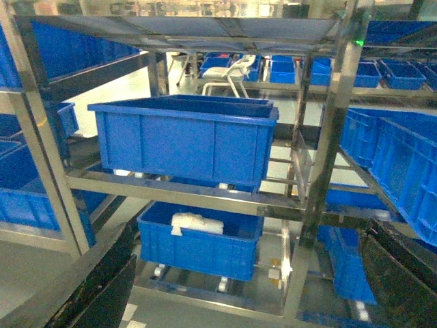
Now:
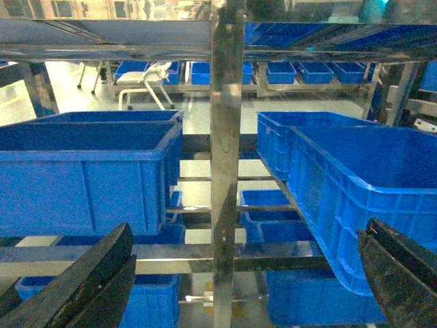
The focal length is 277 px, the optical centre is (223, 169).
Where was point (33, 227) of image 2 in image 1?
[170, 168]
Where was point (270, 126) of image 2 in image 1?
[356, 119]
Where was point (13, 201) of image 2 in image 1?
[161, 147]
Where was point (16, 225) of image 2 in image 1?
[158, 165]
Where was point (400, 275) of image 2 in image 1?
on the gripper
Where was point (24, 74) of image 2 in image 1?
[150, 62]
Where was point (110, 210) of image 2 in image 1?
[227, 161]
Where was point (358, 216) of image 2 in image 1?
out of view
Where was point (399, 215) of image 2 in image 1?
out of view
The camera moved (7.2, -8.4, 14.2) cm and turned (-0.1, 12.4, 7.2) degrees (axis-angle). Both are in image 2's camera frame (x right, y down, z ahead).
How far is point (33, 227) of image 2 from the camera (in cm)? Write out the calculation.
Same point in image 1: (170, 168)
Lens distortion: small
Corrected for the turn = (170, 168) rotated by (0.1, -12.4, -7.2) degrees = (105, 178)
Parallax in x = 105 − 33 = 72 px
Pixels from centre = 105 − 223 = -118 px
Depth = (focal length × move right − pixels from centre × move ahead) ÷ parallax = (277 × 7.2 − (-118) × 14.2) ÷ 72 = (1994.4 − (-1675.6)) ÷ 72 = 3670 ÷ 72 = 51.0 cm
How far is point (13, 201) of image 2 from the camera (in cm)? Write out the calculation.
Same point in image 1: (161, 147)
Lens distortion: small
Corrected for the turn = (161, 147) rotated by (0.1, -12.4, -7.2) degrees = (91, 157)
Parallax in x = 91 − 13 = 78 px
Pixels from centre = 91 − 223 = -132 px
Depth = (focal length × move right − pixels from centre × move ahead) ÷ parallax = (277 × 7.2 − (-132) × 14.2) ÷ 78 = (1994.4 − (-1874.4)) ÷ 78 = 3868.8 ÷ 78 = 49.6 cm
